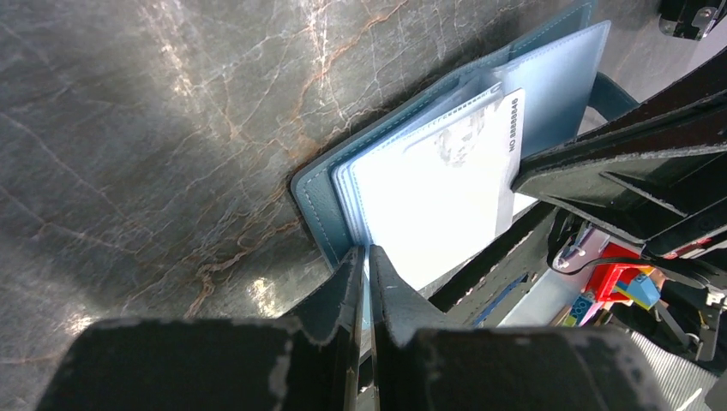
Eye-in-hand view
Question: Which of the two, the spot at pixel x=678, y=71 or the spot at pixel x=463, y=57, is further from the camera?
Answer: the spot at pixel x=678, y=71

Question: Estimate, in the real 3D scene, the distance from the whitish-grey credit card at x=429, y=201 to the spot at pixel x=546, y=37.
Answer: 0.087m

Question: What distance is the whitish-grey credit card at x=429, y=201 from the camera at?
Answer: 0.147m

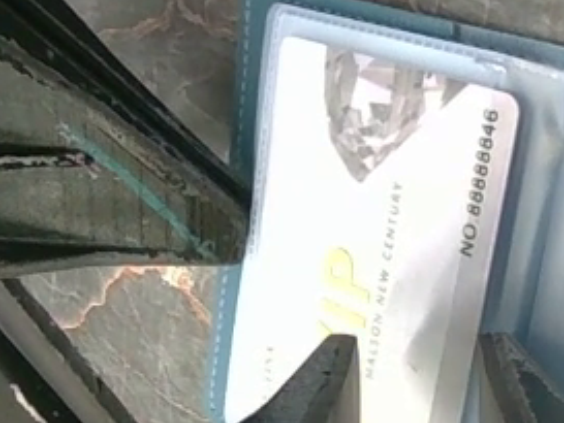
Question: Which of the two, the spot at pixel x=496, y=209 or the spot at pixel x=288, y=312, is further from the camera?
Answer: the spot at pixel x=288, y=312

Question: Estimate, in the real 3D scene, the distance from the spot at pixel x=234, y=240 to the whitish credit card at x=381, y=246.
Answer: 0.036m

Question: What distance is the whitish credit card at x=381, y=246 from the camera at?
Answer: 0.162m

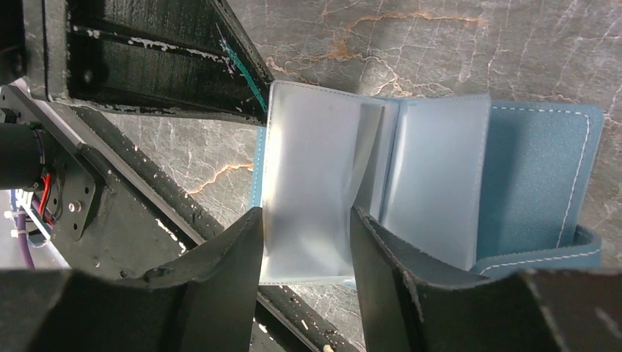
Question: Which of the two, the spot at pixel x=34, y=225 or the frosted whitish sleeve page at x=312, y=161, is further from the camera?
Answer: the spot at pixel x=34, y=225

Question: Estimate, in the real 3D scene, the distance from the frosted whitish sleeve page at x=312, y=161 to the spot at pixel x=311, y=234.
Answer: 0.034m

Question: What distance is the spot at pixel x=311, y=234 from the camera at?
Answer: 0.146m

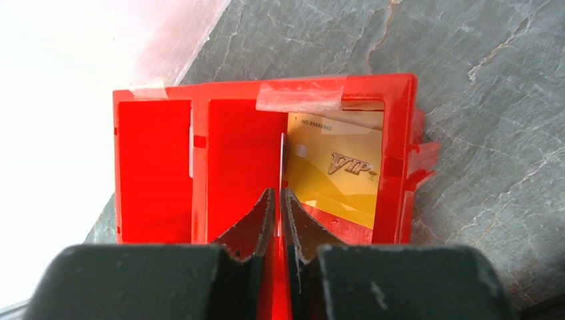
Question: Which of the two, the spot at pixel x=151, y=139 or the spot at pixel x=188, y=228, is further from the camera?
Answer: the spot at pixel x=188, y=228

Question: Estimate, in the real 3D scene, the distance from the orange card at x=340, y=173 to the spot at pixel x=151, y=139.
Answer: 0.176m

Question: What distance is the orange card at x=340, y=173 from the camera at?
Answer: 0.197m

